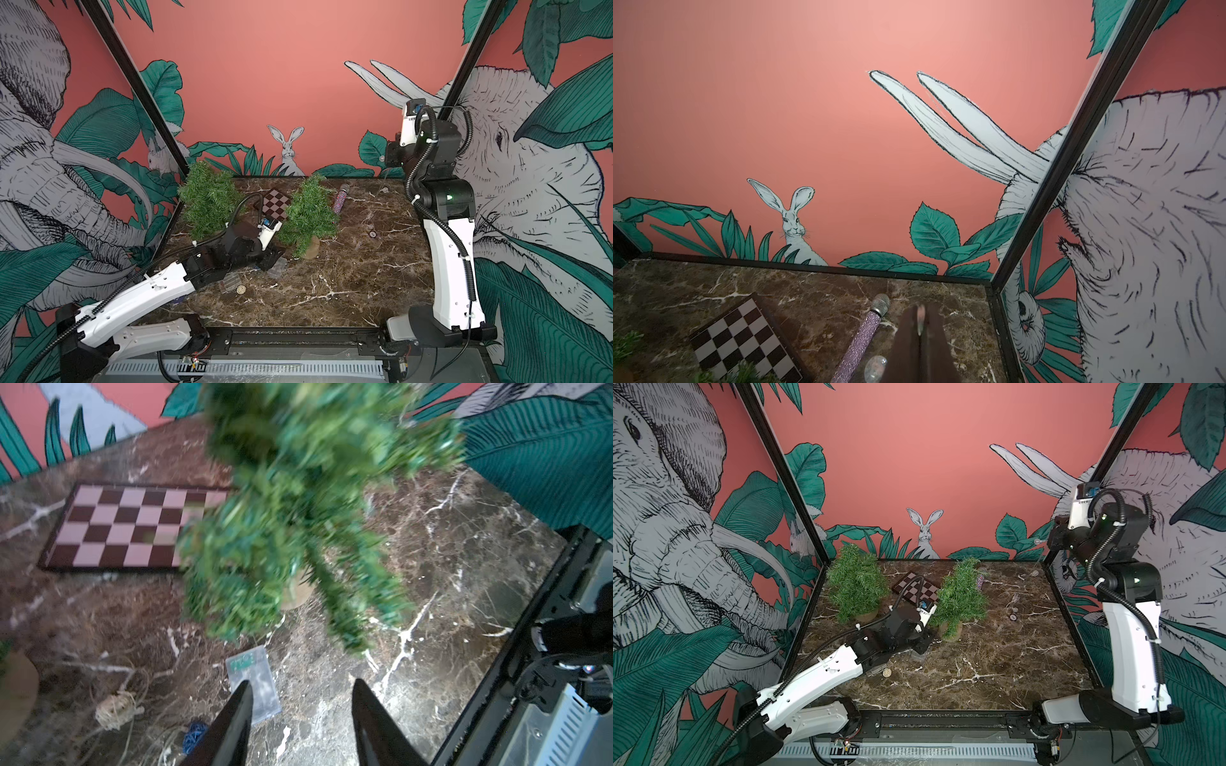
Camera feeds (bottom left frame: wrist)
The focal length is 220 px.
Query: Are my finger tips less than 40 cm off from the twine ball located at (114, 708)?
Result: Yes
